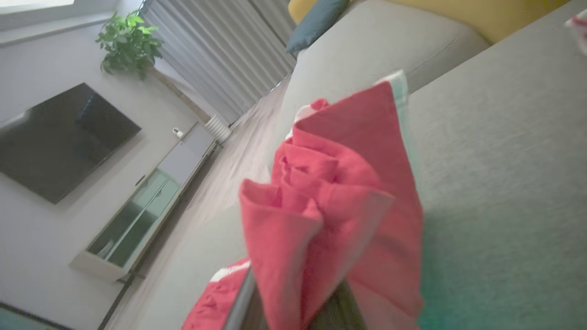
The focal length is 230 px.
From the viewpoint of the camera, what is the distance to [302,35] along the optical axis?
4.763 ft

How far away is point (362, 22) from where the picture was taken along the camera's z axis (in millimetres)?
827

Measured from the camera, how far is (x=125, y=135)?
248.1 centimetres

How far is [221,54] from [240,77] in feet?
1.412

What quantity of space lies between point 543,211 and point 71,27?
4.066 meters

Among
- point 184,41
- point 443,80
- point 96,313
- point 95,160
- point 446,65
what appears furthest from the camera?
point 184,41

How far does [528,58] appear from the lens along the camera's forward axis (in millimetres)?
198

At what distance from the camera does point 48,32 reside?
222.1 cm

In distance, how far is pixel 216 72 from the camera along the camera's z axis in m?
3.681

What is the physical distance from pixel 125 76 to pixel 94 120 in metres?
0.922

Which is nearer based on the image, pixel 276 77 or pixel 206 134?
pixel 206 134

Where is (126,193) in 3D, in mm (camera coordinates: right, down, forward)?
(-1721, 99, 2292)

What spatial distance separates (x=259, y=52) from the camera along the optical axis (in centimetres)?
341.1

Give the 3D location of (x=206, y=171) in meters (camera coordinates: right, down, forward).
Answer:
(-1.160, -0.163, 2.981)

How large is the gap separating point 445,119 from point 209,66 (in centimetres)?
416.7

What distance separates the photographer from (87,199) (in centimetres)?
199.9

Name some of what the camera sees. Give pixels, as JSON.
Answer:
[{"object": "cloth", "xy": [330, 206]}]

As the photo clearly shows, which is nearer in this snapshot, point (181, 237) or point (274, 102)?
point (181, 237)
